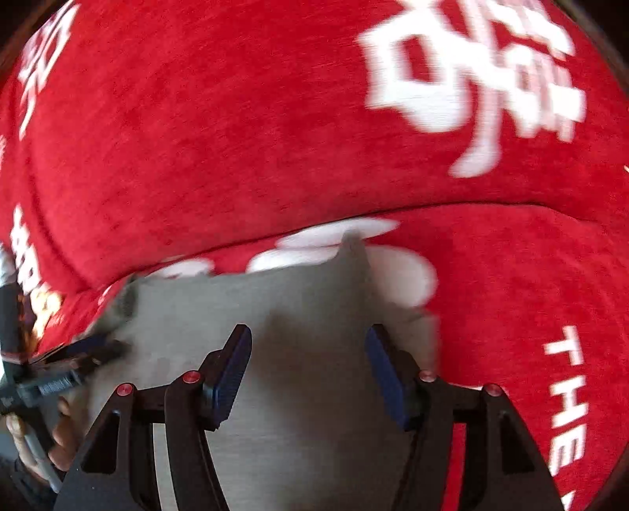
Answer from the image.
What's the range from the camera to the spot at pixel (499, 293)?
The range from the camera to the spot at pixel (499, 293) is 5.0 inches.
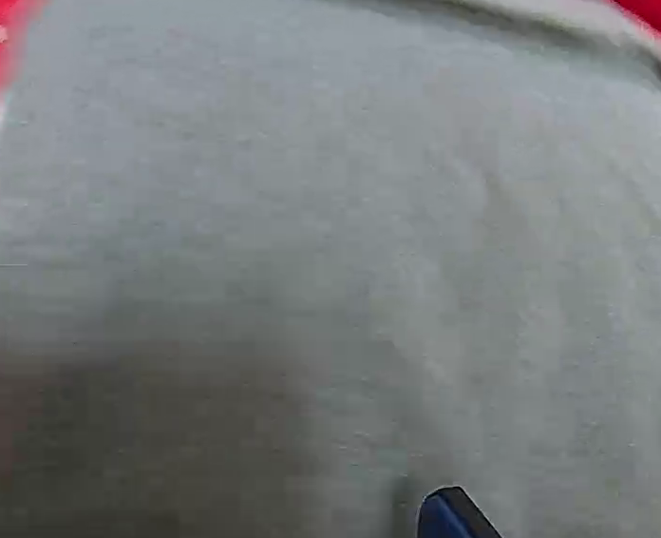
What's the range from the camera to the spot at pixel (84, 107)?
The range from the camera to the spot at pixel (84, 107) is 6.3 inches.
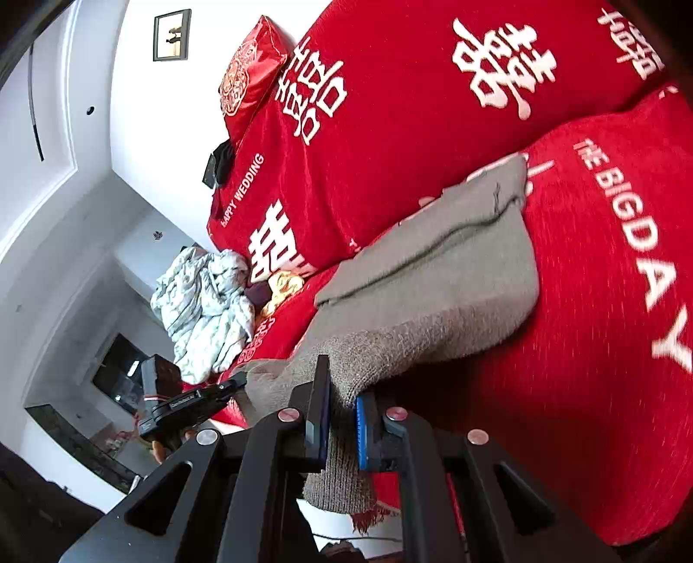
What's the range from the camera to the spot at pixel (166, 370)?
The range from the camera to the spot at pixel (166, 370) is 12.8 inches.
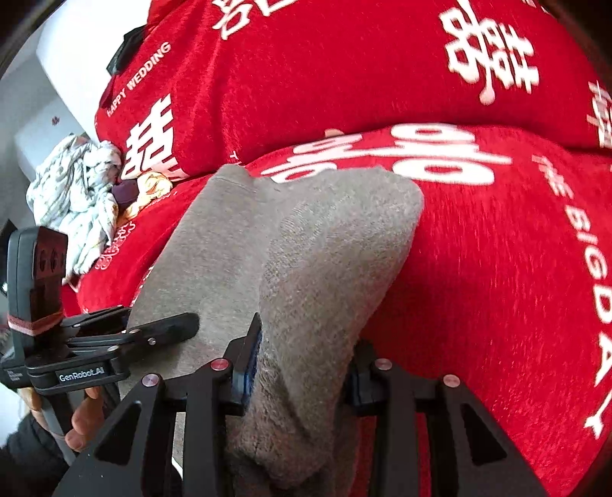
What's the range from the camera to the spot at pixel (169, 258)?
The range from the camera to the spot at pixel (169, 258) is 7.2 inches.
